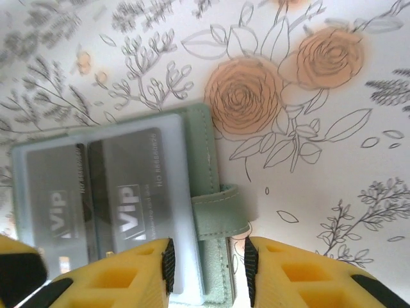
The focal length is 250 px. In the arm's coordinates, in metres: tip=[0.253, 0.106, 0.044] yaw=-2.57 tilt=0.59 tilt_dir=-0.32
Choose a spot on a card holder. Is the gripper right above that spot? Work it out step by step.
Card holder: at (208, 173)
Spot straight below the gripper: (229, 231)
Error right in the image ~ -0.012 m
Error up in the image ~ 0.026 m
Image right, in the arm's axes = (cos(yaw), sin(yaw)) = (cos(-2.57), sin(-2.57)) = (-0.841, -0.541)
Image up, in the arm's axes = (-sin(yaw), cos(yaw)) = (0.541, -0.841)
Move = error right * image right + error up * image up = -0.012 * (-0.841, -0.541) + 0.026 * (0.541, -0.841) = (0.024, -0.015) m
New position = tip + move = (0.253, 0.106) + (0.024, -0.015) = (0.277, 0.091) m
Distance to move = sqrt(0.024**2 + (-0.015)**2) = 0.028 m
Lined up (within 0.02 m)? 0.028 >= 0.02, so no
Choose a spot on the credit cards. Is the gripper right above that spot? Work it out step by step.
Credit cards: at (128, 186)
Spot straight below the gripper: (229, 231)
Error right in the image ~ -0.058 m
Error up in the image ~ 0.018 m
Image right, in the arm's axes = (cos(yaw), sin(yaw)) = (cos(-2.57), sin(-2.57)) = (-0.841, -0.541)
Image up, in the arm's axes = (-sin(yaw), cos(yaw)) = (0.541, -0.841)
Move = error right * image right + error up * image up = -0.058 * (-0.841, -0.541) + 0.018 * (0.541, -0.841) = (0.059, 0.016) m
New position = tip + move = (0.253, 0.106) + (0.059, 0.016) = (0.312, 0.122) m
Distance to move = sqrt(0.059**2 + 0.016**2) = 0.061 m
Lined up (within 0.02 m)? 0.061 >= 0.02, so no
